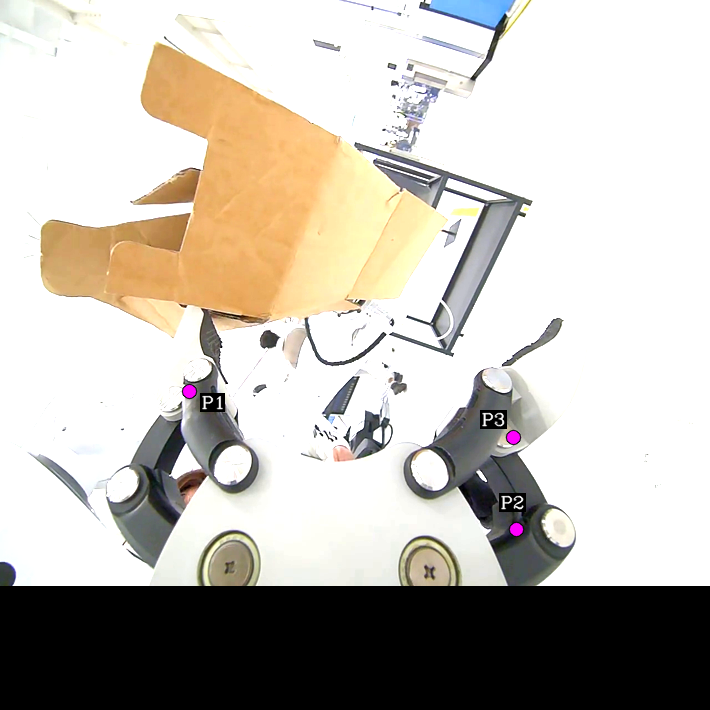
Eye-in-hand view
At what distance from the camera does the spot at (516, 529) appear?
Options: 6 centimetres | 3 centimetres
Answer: 6 centimetres
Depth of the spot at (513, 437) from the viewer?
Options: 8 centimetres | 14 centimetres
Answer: 8 centimetres
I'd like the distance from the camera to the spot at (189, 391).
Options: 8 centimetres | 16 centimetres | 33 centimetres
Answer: 8 centimetres
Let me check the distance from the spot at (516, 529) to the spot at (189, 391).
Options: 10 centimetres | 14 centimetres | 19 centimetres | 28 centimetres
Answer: 10 centimetres
